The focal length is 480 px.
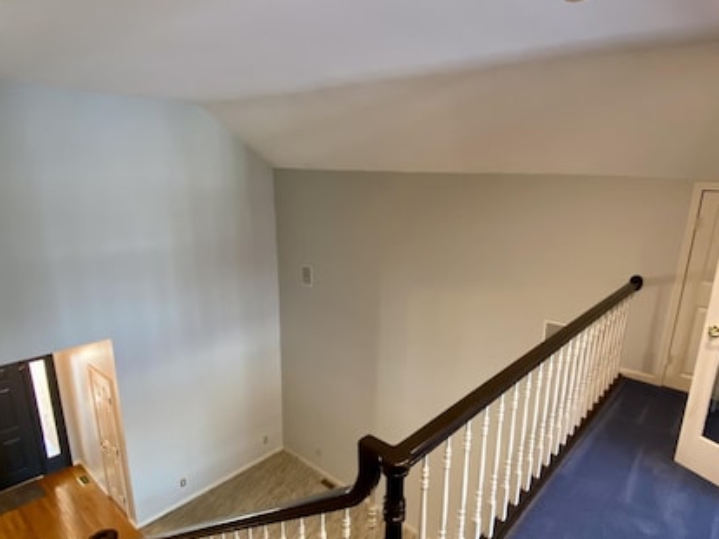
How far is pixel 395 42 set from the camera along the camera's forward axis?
2503mm

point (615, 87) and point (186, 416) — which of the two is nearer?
point (615, 87)

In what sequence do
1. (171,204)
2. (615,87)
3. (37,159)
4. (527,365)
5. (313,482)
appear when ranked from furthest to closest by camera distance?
(313,482) → (171,204) → (37,159) → (615,87) → (527,365)

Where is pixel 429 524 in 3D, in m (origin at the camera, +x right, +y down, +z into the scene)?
(0.83, 2.98, 5.38)

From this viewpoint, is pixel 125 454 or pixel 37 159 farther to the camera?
pixel 125 454

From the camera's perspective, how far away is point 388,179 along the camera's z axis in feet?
17.5

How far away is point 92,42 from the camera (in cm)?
277

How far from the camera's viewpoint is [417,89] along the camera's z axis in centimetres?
357

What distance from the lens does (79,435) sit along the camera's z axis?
7125 millimetres

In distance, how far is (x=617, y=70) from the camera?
278 cm

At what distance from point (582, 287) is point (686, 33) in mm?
2191

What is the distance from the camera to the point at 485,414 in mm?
1763

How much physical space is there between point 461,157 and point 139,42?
8.77 feet

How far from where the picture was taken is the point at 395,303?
5480 mm

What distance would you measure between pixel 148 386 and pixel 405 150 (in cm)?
401

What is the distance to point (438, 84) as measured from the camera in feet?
11.3

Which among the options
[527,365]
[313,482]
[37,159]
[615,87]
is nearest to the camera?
[527,365]

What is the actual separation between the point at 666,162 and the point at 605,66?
1.03 metres

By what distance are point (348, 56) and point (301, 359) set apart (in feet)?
15.6

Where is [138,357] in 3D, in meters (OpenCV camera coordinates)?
(-2.53, 1.02, 5.55)

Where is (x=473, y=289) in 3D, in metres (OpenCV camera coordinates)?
(1.15, 0.21, 4.77)

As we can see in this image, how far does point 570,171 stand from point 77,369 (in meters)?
6.69

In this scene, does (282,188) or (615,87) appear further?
(282,188)
